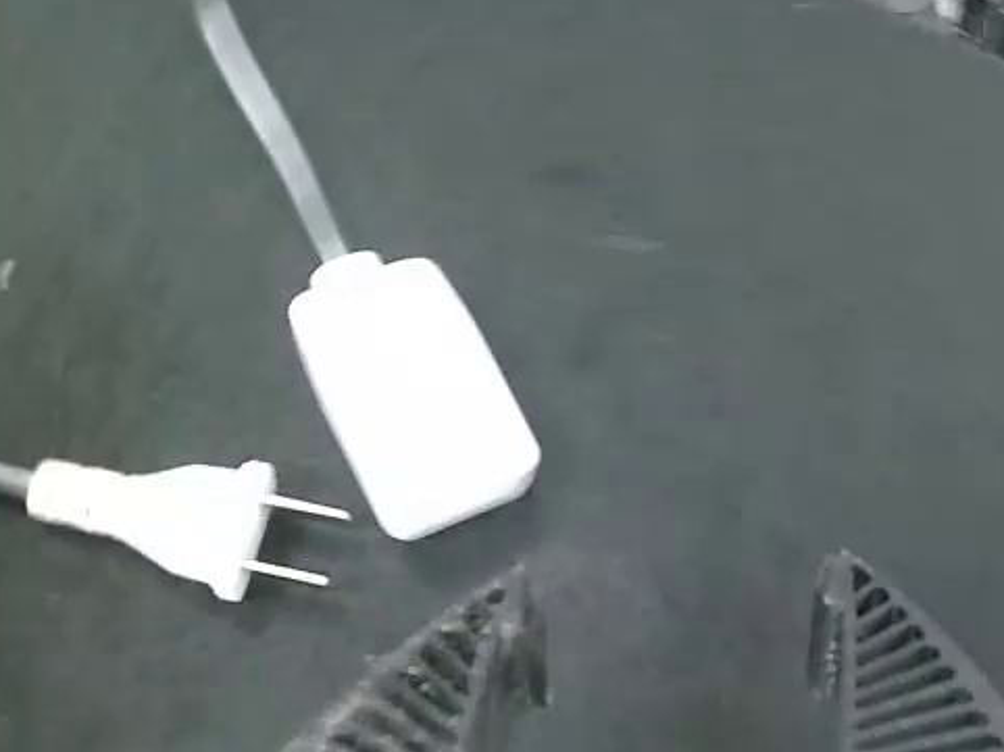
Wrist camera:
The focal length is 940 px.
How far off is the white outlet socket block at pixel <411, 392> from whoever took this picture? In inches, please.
6.9 inches
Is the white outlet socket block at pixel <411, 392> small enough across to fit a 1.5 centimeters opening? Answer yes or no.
No
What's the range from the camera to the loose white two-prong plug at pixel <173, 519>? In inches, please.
6.6 inches
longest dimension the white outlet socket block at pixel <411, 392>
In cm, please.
5.6 centimeters
